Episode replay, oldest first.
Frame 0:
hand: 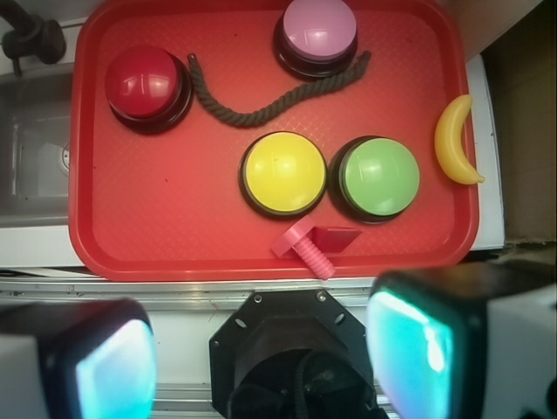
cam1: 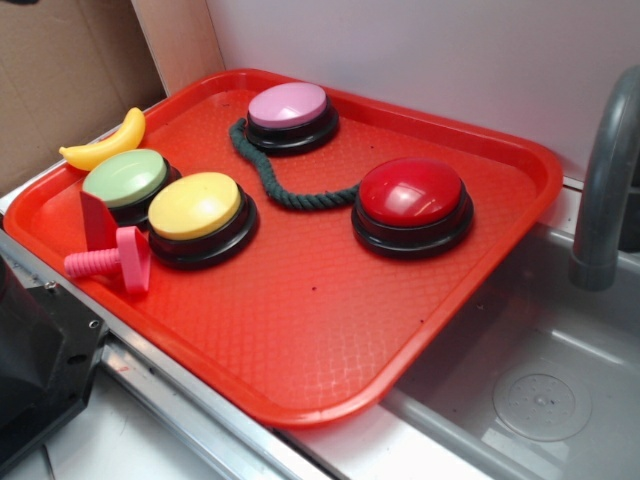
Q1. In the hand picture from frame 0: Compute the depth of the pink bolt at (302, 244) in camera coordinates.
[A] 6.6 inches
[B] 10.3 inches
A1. B

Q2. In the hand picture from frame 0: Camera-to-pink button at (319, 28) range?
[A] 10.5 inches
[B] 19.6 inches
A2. A

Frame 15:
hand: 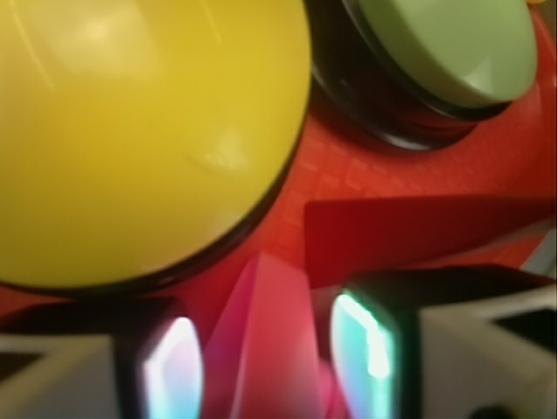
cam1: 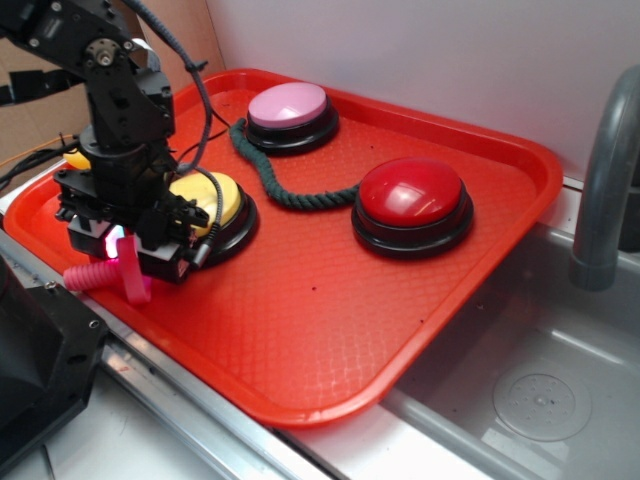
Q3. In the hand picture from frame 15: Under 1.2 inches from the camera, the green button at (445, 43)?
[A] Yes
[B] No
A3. B

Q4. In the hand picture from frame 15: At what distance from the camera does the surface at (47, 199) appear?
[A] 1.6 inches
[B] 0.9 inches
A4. A

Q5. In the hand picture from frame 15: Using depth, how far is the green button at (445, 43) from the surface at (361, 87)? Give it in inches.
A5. 0.8 inches

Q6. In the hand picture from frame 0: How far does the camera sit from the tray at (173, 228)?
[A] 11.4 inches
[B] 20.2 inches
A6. A

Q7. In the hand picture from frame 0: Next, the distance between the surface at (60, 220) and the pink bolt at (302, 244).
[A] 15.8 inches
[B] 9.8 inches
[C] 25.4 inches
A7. B

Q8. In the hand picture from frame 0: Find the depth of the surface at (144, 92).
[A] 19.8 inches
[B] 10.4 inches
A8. B

